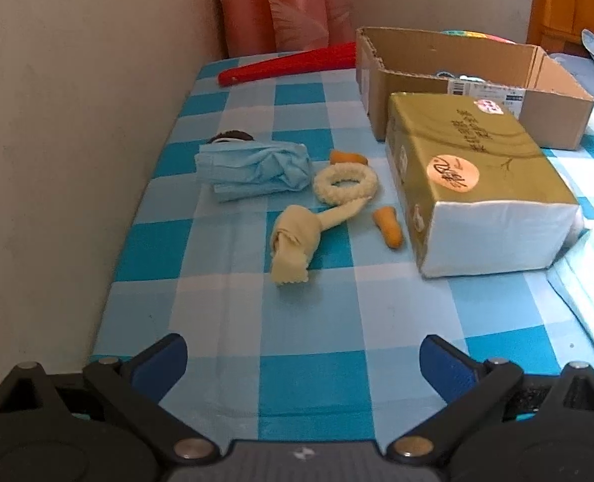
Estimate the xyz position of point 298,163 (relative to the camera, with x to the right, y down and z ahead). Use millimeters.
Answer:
(1, -57, 270)

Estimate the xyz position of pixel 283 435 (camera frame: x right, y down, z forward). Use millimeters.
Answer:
(-7, 93, 162)

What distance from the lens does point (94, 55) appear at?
214 millimetres

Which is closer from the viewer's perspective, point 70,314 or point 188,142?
point 70,314

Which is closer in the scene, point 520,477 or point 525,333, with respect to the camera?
point 520,477

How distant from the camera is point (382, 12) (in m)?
1.033

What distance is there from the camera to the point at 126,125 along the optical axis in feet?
0.903

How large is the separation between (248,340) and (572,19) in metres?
1.321

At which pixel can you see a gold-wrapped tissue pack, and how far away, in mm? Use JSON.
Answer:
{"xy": [473, 174], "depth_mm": 187}

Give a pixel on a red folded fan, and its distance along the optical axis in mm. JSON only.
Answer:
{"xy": [288, 64], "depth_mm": 444}

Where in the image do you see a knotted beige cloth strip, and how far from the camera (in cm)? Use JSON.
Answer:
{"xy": [298, 242], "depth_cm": 21.4}

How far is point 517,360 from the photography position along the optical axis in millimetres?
173

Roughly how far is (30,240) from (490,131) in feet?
0.928

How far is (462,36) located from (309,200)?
0.284 meters

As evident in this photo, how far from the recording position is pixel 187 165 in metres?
0.325

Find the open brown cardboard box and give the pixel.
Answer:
[473,79]

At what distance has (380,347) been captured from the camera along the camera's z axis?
19.0 centimetres

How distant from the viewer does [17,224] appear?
0.483ft

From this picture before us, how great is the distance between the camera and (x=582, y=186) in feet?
0.887

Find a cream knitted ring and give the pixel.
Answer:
(345, 177)

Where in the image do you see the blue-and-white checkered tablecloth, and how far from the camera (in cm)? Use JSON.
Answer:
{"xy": [308, 385], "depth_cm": 18.0}

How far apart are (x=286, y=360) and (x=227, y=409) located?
0.041 metres
